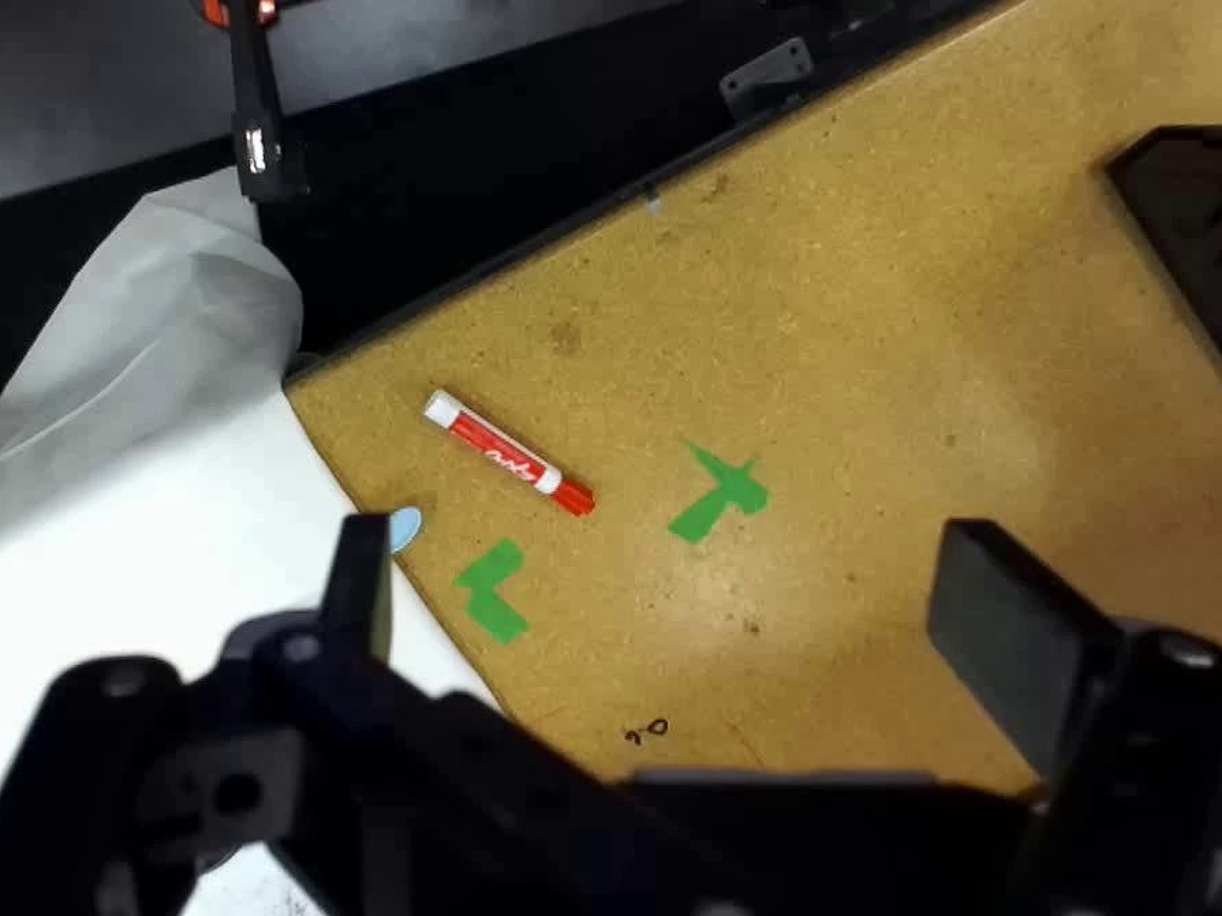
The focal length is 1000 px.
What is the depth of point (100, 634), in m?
0.624
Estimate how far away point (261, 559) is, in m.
0.620
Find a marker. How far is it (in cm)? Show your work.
Location: (497, 447)
Opposite edges: (429, 399), (591, 509)
Apparent span = sqrt((591 - 429)^2 + (509 - 399)^2) = 196 px
Physical span ≈ 11.9 cm
Depth = focal length * physical span / apparent span = 1000 * 11.9 / 196 = 60.7 cm
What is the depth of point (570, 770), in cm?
8.8
